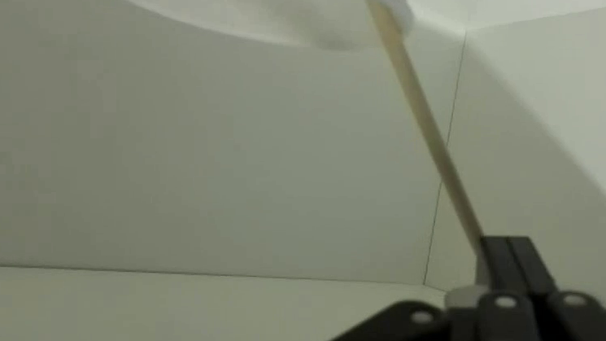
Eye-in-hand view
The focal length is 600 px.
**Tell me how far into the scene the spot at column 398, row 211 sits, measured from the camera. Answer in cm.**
50.4 cm

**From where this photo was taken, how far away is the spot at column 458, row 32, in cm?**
52.1 cm

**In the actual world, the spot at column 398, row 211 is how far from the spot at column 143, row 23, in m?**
0.243 m

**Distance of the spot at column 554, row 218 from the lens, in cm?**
41.6 cm

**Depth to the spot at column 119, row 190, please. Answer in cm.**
39.3 cm

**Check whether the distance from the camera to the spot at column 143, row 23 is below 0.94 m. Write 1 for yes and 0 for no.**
1

